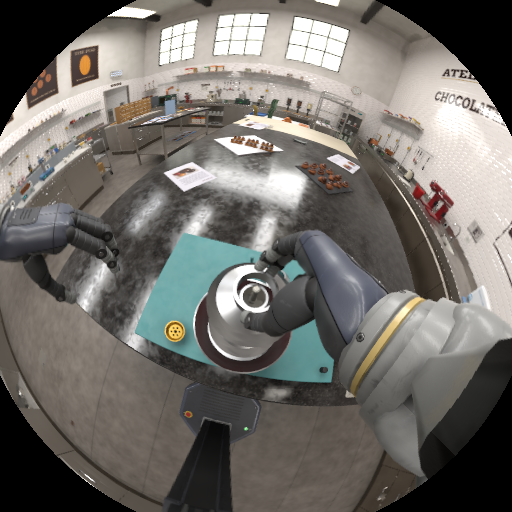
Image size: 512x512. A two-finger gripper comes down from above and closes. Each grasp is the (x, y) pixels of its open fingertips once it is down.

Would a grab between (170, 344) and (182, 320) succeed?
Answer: Yes

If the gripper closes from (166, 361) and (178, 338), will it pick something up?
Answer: No

